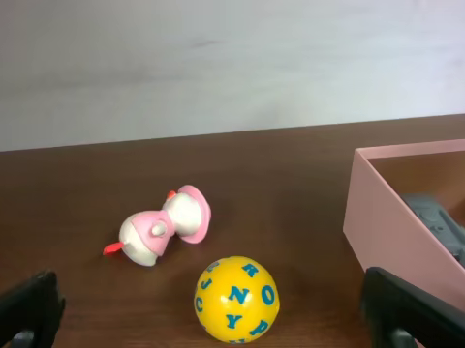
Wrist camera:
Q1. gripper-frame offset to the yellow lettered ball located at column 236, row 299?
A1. Right 0.6 inches, down 4.2 inches, forward 3.7 inches

